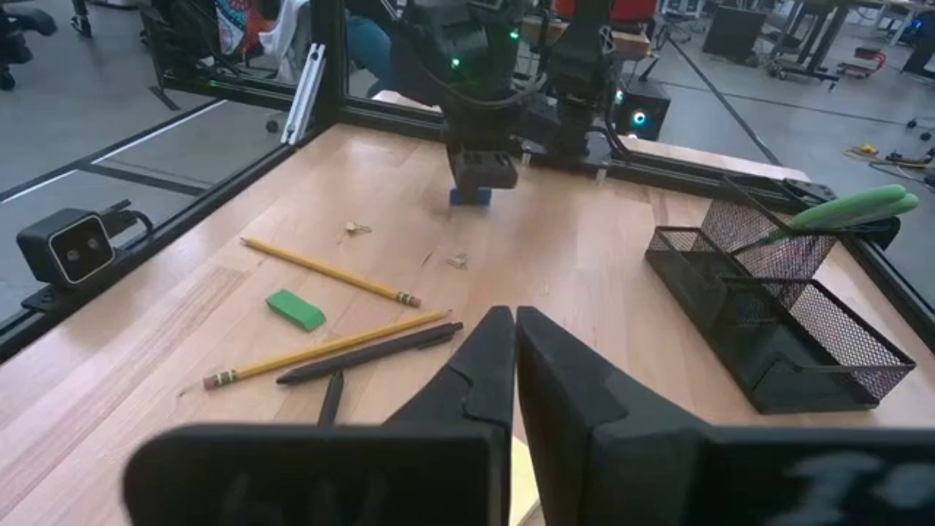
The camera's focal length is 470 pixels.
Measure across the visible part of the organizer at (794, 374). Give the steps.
True size ≈ 21.6 cm
Opposite edges: (711, 207), (858, 408)
Size in pixels = √((858 - 711)² + (408 - 207)²) = 249 px
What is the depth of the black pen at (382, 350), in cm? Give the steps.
True size ≈ 14.2 cm
Opposite edges: (276, 381), (462, 328)
Size in pixels = √((462 - 276)² + (381 - 328)²) = 193 px
Depth = focal length · true size / size in pixels = 470 · 14.2 / 193 = 34.6 cm
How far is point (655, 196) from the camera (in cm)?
63.9
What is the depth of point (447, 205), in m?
0.553
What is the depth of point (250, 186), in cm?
54.0
